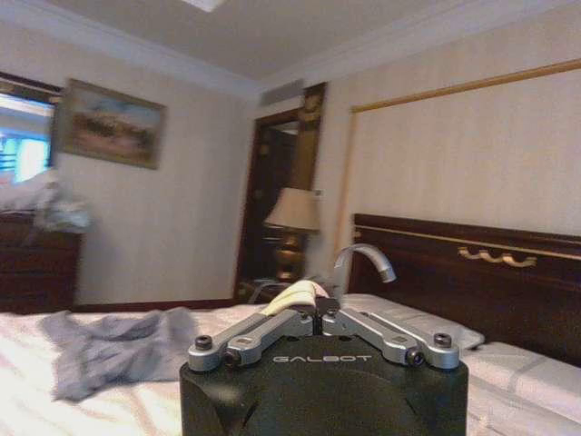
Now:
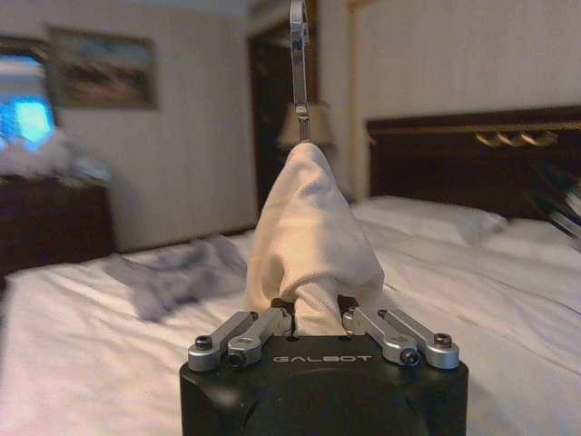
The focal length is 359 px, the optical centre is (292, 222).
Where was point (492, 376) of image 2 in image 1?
out of view
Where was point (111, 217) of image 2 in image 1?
[77, 267]
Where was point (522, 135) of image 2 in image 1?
[502, 254]
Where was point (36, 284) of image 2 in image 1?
out of view
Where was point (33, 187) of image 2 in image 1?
[3, 222]
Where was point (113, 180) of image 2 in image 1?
[90, 229]
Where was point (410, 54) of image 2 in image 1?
[403, 161]
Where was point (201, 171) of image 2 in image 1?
[184, 235]
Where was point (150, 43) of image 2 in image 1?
[163, 109]
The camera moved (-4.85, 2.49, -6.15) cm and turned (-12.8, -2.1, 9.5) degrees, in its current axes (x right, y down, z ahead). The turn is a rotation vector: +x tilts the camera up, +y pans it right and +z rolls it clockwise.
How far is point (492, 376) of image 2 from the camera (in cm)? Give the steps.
Same point in image 1: out of view, so can't triangulate
Estimated depth ≈ 75.5 cm
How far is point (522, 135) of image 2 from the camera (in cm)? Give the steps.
Same point in image 1: (502, 254)
Lens distortion: small
With the camera's turn undone = (502, 254) rotated by (12.8, 2.1, -9.5) degrees = (519, 136)
Disparity in x = 519 - 522 = -3 px, too small to triangulate
Estimated depth ≈ 173.1 cm
